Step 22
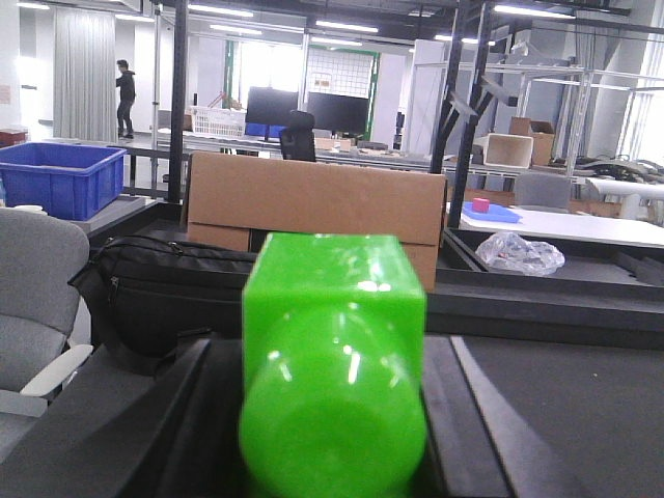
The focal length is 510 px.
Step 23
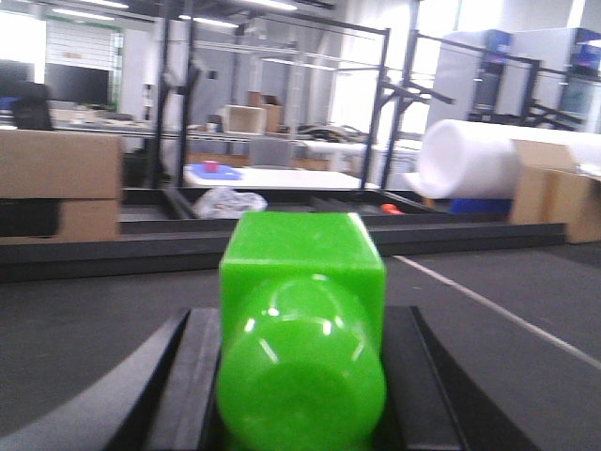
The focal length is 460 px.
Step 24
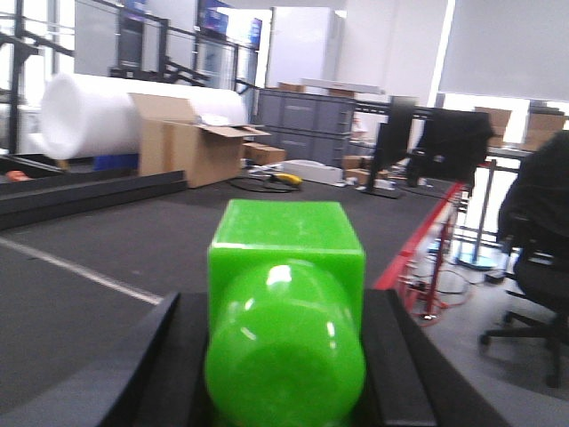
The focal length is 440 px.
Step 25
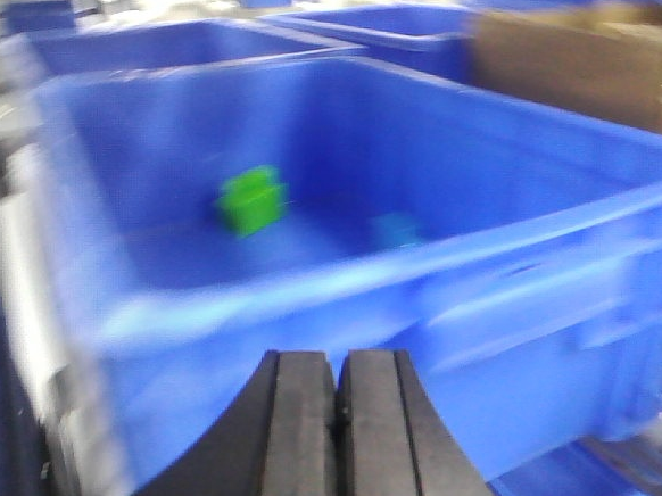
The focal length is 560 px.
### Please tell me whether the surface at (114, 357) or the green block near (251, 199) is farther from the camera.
The green block near (251, 199) is further away.

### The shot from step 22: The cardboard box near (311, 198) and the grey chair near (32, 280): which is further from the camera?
The grey chair lies farther out.

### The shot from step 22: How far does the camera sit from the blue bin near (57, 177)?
Depth: 56.9 in.

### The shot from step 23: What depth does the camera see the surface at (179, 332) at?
Roughly 4.3 in.

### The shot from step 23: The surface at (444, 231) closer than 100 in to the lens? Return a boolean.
true

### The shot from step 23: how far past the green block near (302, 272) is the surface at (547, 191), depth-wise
It's 58.8 in farther away.

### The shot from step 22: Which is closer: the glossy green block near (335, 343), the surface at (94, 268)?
The glossy green block near (335, 343) is closest.

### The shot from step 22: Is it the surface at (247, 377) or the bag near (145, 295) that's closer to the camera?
The surface at (247, 377) is nearer.

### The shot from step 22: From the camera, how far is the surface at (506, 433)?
I'd say 3.1 in.

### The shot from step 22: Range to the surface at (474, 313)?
The surface at (474, 313) sits about 36.9 in away.

